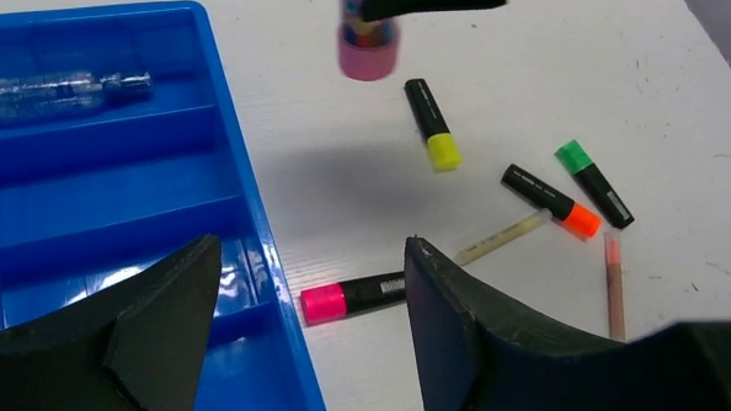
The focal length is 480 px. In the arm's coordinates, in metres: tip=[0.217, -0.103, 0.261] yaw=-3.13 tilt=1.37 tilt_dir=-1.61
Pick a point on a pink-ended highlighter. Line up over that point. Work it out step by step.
Pink-ended highlighter: at (350, 298)
Where the gripper would land: (240, 361)
Error right in the image ≈ 0.083 m
Error up in the image ≈ 0.051 m
Image right, in the arm's axes = (cos(yaw), sin(yaw)) = (cos(-3.13), sin(-3.13)) = (-1.000, -0.012)
Image up, in the arm's axes = (-sin(yaw), cos(yaw)) = (0.012, -1.000)
Move = error right × image right + error up × image up = 0.083 × (-1.000, -0.012) + 0.051 × (0.012, -1.000) = (-0.082, -0.052) m
Target = tip + move = (0.217, -0.103) + (-0.082, -0.052) = (0.135, -0.155) m
Length of the move = √((-0.082)² + (-0.052)²) = 0.097 m
Lined up before moving (within 0.02 m)? 0.097 ≥ 0.02, so no
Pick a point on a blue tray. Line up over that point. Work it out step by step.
Blue tray: at (62, 207)
Where the gripper would land: (240, 361)
Error right in the image ≈ -0.153 m
Error up in the image ≈ 0.112 m
Image right, in the arm's axes = (cos(yaw), sin(yaw)) = (cos(-3.13), sin(-3.13)) = (-1.000, -0.012)
Image up, in the arm's axes = (-sin(yaw), cos(yaw)) = (0.012, -1.000)
Move = error right × image right + error up × image up = -0.153 × (-1.000, -0.012) + 0.112 × (0.012, -1.000) = (0.154, -0.110) m
Target = tip + move = (0.217, -0.103) + (0.154, -0.110) = (0.371, -0.213) m
Length of the move = √(0.154² + (-0.110)²) = 0.189 m
Lined up before moving (within 0.02 m)? 0.189 ≥ 0.02, so no
